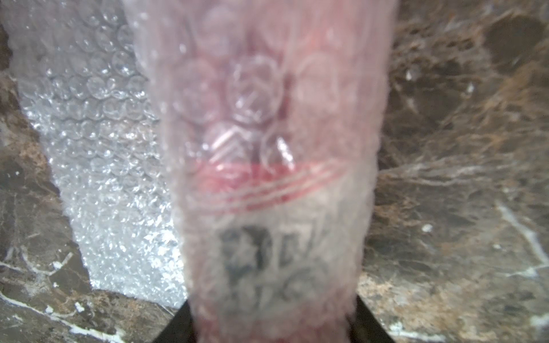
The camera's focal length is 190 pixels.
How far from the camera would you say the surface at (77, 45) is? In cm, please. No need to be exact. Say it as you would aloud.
Ten centimetres.
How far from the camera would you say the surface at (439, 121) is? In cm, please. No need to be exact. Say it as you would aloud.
Eight centimetres.
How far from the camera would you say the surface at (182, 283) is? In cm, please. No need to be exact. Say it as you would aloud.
Thirteen centimetres.
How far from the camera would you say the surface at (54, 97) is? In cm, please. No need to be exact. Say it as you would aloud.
Eleven centimetres.
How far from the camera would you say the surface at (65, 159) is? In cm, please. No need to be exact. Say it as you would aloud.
Twelve centimetres.
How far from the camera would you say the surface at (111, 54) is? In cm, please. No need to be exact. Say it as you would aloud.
Nine centimetres.
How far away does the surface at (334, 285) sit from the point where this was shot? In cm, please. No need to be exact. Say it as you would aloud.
Seven centimetres.
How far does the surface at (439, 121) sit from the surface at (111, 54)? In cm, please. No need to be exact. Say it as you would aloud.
Fifteen centimetres.
